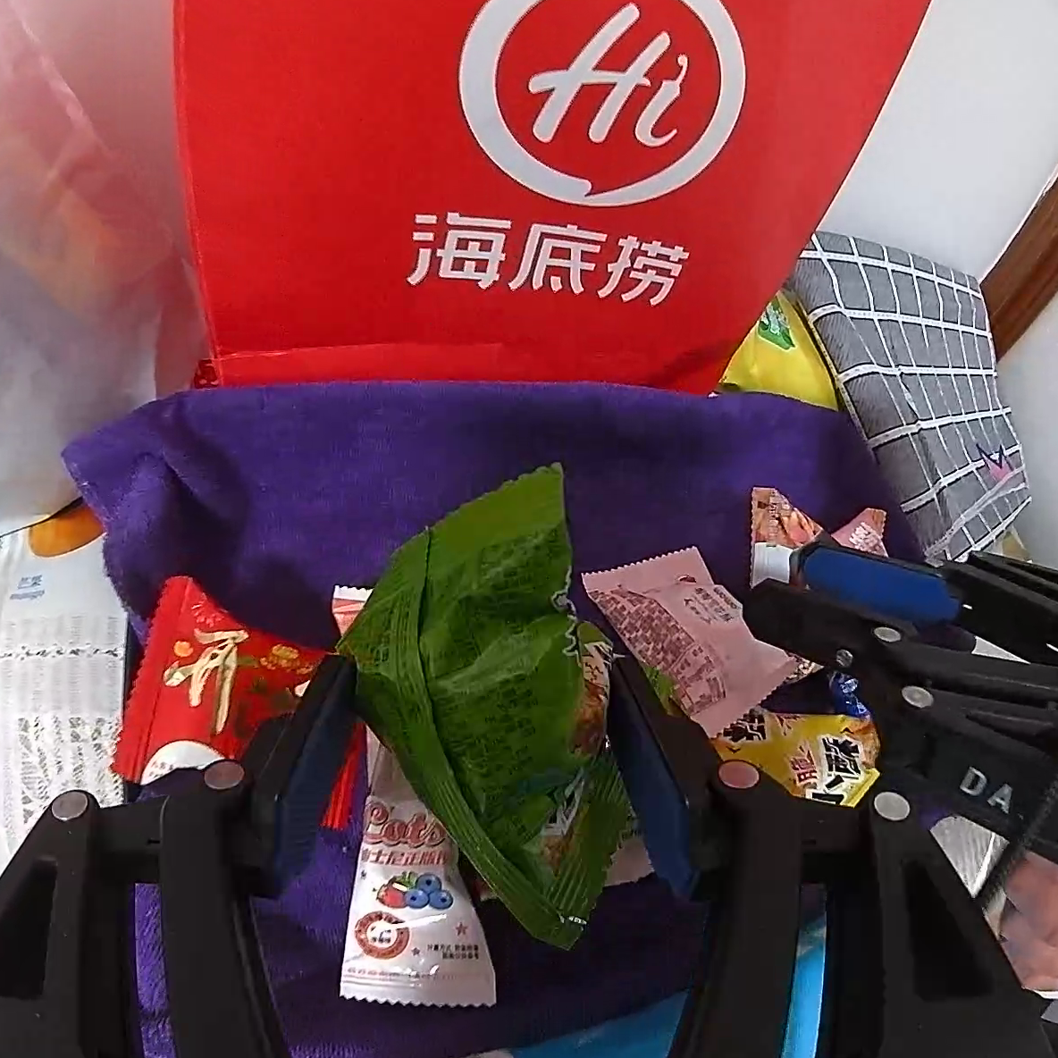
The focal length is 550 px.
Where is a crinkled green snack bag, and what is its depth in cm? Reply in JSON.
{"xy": [481, 675], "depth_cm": 9.6}
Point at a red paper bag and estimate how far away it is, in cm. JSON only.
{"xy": [506, 144], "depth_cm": 12.3}
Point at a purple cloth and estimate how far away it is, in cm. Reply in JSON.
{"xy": [288, 494], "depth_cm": 19.0}
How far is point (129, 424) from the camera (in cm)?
15.2
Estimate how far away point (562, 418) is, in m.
0.213
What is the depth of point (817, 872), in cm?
6.0
